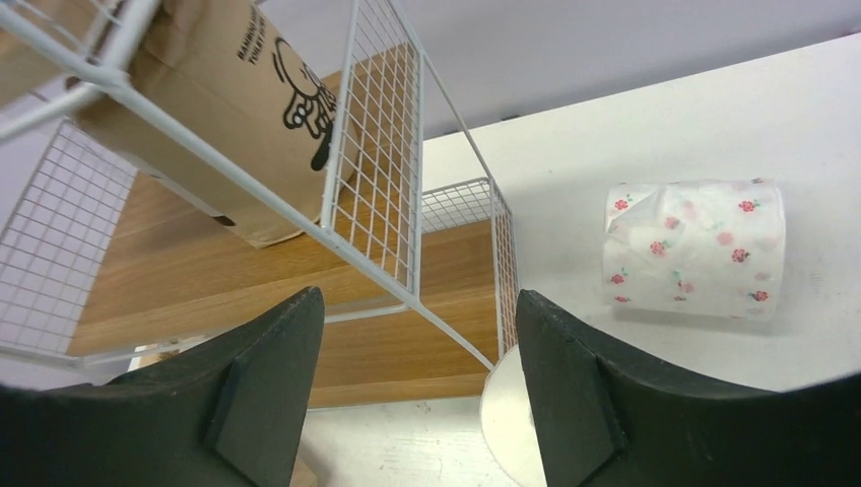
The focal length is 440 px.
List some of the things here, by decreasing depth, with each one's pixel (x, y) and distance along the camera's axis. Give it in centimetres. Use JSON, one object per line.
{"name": "white floral paper towel roll", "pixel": [710, 248], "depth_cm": 30.6}
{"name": "white round object", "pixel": [508, 427], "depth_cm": 30.2}
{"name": "brown paper bag", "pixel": [219, 68], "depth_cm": 19.0}

